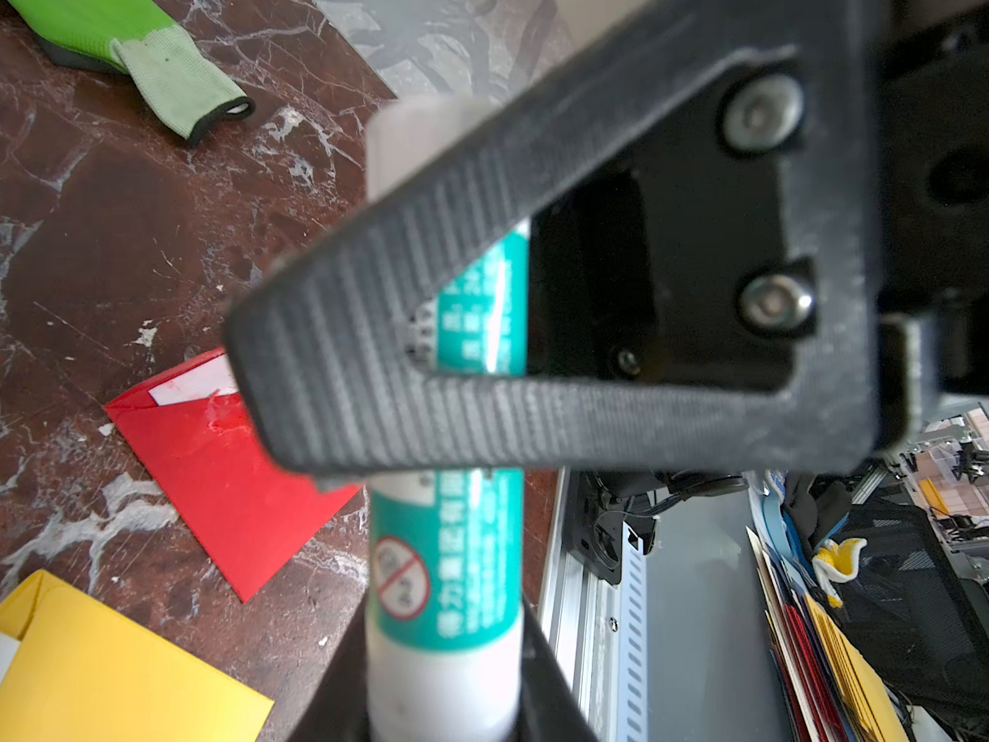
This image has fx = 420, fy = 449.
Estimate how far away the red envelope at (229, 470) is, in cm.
20.9
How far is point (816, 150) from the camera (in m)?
0.049
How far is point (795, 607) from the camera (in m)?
0.525
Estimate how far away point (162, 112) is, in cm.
26.9
